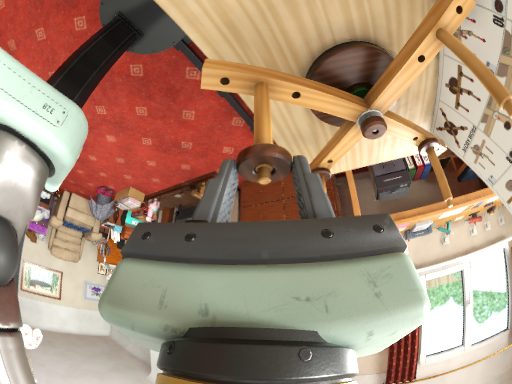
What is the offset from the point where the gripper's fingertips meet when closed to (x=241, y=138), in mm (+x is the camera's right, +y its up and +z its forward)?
(-121, 401, 1426)

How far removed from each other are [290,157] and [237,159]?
3.9cm

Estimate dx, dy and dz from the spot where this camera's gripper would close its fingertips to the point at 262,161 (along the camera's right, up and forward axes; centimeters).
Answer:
(-0.2, 0.3, -1.7)

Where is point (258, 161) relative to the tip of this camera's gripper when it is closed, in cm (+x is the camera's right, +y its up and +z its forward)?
(-0.5, 0.3, -1.7)

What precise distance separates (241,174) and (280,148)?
0.038 metres

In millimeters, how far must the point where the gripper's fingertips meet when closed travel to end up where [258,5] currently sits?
191

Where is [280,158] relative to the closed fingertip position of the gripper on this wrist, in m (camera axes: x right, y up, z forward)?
(0.010, 0.005, -0.020)

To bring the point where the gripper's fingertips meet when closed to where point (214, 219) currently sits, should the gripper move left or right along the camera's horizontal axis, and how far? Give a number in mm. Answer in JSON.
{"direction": "left", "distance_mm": 28}

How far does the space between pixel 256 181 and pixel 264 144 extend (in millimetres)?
40

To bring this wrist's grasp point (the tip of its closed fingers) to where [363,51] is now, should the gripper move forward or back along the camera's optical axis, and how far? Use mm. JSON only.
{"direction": "forward", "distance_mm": 31}

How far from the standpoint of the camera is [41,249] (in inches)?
93.41

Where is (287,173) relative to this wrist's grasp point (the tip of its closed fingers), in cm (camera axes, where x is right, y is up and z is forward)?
(1.8, -0.4, -0.2)

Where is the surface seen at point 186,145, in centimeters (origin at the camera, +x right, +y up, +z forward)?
(-58.4, 39.1, 164.7)

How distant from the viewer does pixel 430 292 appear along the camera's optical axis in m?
2.374

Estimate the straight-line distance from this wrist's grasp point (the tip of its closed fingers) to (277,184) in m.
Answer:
1.827

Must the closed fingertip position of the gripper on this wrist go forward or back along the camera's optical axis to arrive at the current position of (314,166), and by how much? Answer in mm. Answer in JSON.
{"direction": "forward", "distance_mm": 195}

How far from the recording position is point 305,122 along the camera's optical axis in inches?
13.73

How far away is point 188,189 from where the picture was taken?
2.313 m

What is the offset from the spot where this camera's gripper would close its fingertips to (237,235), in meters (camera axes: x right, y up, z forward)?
(-0.014, -0.035, -0.089)

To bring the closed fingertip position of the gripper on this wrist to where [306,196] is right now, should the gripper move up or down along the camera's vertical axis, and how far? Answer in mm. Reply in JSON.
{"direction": "down", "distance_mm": 21}
